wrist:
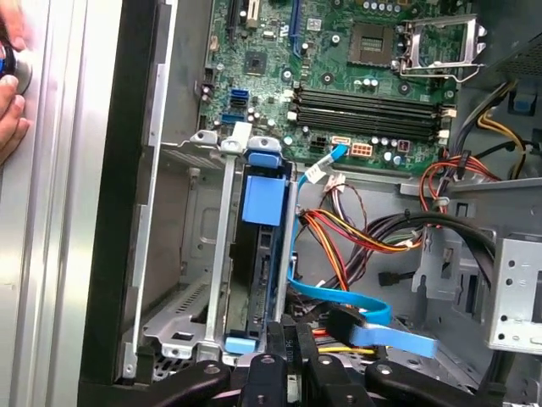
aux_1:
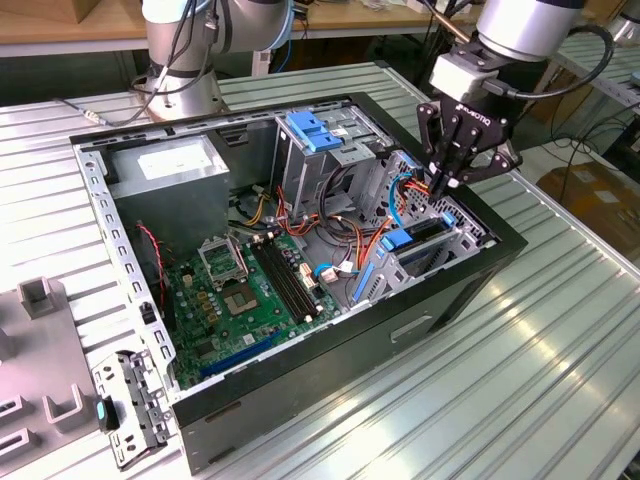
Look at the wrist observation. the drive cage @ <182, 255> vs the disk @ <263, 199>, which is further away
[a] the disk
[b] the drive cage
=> b
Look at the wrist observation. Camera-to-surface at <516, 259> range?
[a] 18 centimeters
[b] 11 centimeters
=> a
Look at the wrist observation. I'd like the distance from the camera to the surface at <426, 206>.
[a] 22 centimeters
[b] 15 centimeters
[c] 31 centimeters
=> c
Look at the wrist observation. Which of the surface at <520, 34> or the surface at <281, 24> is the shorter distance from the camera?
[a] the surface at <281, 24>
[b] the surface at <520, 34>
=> b
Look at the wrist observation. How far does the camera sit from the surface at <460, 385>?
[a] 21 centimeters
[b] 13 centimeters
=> a
